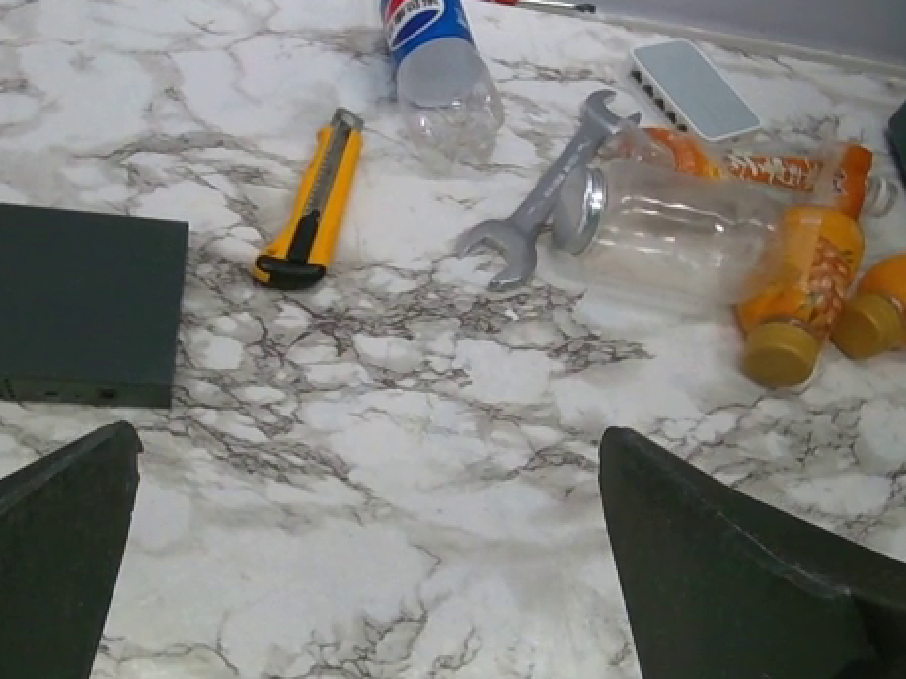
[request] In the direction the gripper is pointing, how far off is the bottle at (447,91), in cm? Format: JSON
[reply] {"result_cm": 37}
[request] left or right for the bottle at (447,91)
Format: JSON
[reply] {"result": "right"}
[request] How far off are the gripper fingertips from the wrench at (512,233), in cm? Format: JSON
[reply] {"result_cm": 36}
